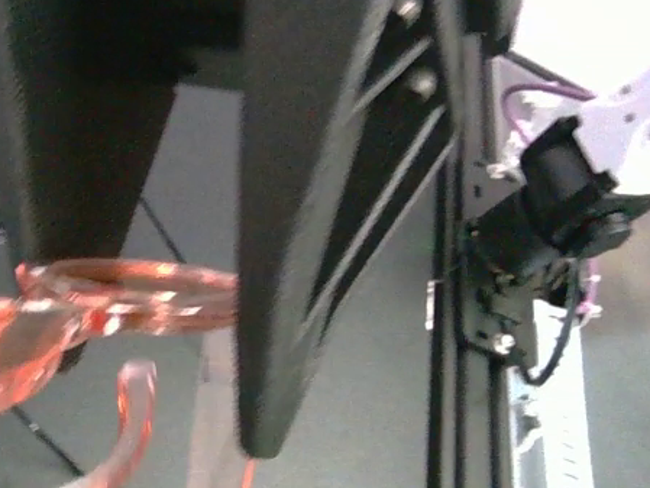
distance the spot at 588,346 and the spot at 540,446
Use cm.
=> 12.1
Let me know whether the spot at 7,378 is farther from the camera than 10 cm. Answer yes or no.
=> no
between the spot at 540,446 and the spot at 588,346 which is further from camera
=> spot at 588,346
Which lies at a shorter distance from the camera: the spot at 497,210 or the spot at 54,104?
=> spot at 54,104
